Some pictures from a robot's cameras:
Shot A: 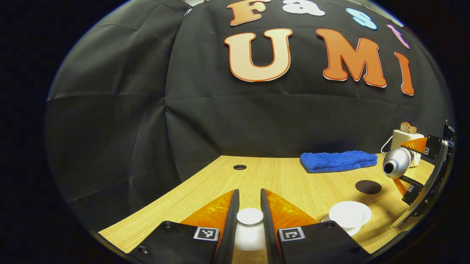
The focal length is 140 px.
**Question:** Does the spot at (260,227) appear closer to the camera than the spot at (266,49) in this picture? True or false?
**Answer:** true

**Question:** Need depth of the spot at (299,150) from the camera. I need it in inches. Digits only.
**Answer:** 23.2

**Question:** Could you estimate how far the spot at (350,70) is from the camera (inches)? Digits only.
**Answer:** 14.8

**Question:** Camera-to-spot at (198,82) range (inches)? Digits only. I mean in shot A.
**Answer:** 24.4

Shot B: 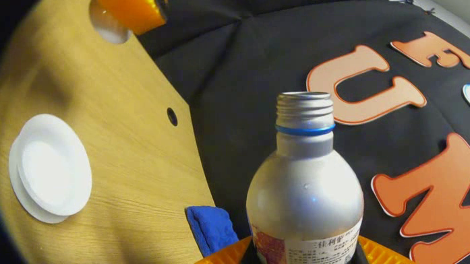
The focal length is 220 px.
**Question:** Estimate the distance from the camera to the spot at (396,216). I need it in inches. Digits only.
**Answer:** 13.9

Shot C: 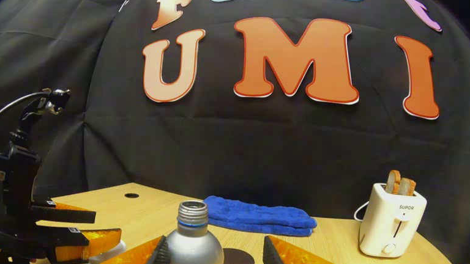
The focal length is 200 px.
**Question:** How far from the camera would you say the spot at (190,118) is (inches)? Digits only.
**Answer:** 27.6

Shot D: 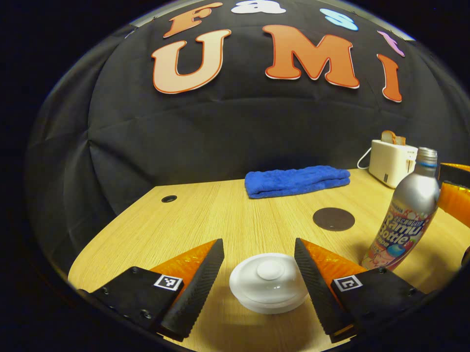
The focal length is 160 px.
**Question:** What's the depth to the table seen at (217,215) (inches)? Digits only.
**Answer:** 15.5

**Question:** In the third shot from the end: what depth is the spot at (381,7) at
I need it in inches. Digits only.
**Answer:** 33.6

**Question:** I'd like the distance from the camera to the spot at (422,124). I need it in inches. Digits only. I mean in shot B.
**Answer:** 17.1

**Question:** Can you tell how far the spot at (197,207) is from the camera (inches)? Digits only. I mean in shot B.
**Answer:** 17.0

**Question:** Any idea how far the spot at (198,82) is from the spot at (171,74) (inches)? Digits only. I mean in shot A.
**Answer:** 6.7

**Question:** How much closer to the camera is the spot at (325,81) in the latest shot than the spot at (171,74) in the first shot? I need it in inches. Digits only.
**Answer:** 9.0

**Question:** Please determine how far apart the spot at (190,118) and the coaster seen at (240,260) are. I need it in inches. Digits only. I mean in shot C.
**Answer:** 21.7

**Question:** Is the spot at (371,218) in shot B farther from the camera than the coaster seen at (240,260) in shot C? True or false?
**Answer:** true

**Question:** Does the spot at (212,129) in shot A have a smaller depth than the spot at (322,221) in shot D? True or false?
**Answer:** false

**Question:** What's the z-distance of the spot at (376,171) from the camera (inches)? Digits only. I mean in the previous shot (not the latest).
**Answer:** 18.1

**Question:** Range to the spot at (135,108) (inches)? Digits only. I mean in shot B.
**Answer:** 18.8

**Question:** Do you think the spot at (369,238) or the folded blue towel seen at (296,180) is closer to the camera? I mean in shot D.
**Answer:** spot at (369,238)

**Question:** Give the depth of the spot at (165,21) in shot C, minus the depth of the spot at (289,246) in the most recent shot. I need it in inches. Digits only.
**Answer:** 21.6

